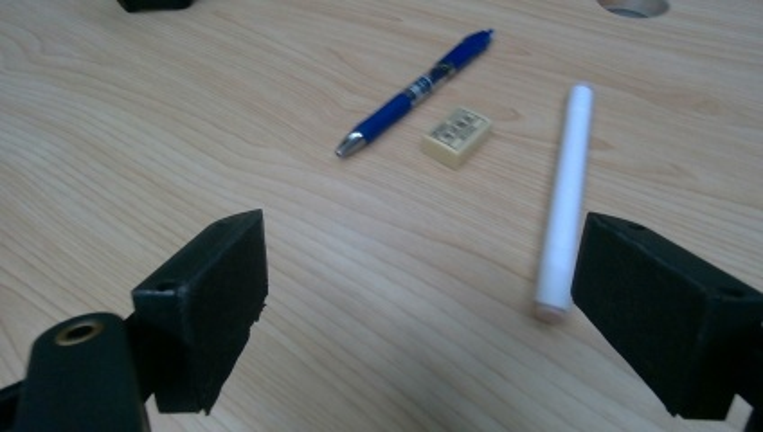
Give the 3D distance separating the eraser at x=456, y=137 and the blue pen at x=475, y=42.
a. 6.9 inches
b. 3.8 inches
b
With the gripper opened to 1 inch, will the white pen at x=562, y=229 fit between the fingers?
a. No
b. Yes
b
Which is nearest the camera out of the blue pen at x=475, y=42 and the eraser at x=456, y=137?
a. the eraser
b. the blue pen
a
